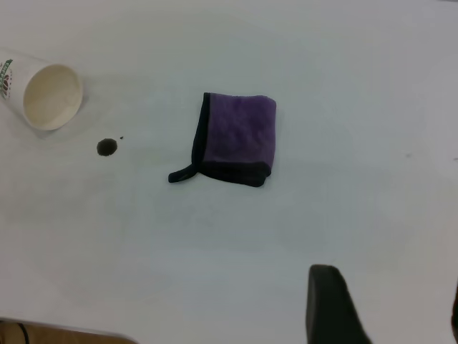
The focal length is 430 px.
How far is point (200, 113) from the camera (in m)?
0.575
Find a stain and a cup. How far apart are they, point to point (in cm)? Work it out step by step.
Stain: pixel (106, 147), depth ≈ 57.2 cm
Cup: pixel (43, 94), depth ≈ 57.8 cm
Offset in the image plane ≈ 10.9 cm
Depth offset = 57.8 − 57.2 = 0.6 cm
Straight-line distance = √(offset in the image plane² + depth offset²) = √(10.9² + 0.6²) = 10.9 cm
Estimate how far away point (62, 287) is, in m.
0.481
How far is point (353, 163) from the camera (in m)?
0.552
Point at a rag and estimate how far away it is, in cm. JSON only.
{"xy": [236, 137], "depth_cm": 55.2}
